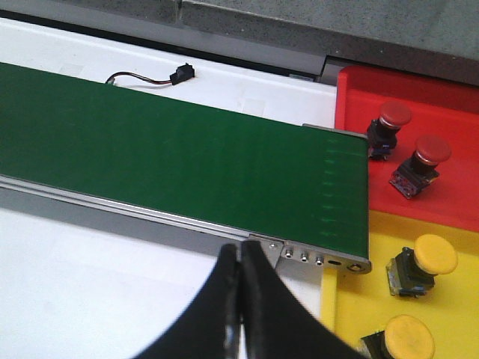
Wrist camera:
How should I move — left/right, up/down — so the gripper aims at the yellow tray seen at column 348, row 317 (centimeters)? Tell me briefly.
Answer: 10.6 centimetres right and 19.5 centimetres down should do it.
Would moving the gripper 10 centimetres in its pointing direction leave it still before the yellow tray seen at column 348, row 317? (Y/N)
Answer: Y
